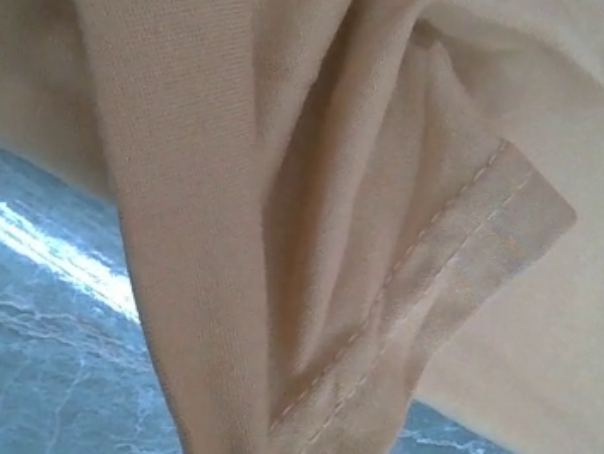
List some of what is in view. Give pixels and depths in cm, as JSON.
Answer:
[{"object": "cloth", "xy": [331, 170], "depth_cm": 13.6}]

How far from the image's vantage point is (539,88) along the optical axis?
0.15 meters

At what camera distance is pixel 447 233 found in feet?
0.49

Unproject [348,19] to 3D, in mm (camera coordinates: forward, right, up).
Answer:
(132, 8, 39)

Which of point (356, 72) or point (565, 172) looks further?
point (565, 172)

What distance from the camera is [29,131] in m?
0.12

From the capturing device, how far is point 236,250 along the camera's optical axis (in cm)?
9.7

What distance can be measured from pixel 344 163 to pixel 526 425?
0.353 ft

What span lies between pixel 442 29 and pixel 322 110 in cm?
2.8

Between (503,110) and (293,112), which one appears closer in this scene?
(293,112)

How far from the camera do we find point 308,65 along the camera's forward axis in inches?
5.01

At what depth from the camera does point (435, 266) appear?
152mm

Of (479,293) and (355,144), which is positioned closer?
(355,144)

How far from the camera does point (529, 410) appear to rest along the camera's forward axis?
7.62 inches

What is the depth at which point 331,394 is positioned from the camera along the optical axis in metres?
0.15

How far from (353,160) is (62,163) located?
5.7 cm

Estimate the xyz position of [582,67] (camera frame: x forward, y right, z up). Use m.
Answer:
(0.149, 0.058, 0.033)

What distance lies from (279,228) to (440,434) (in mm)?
90
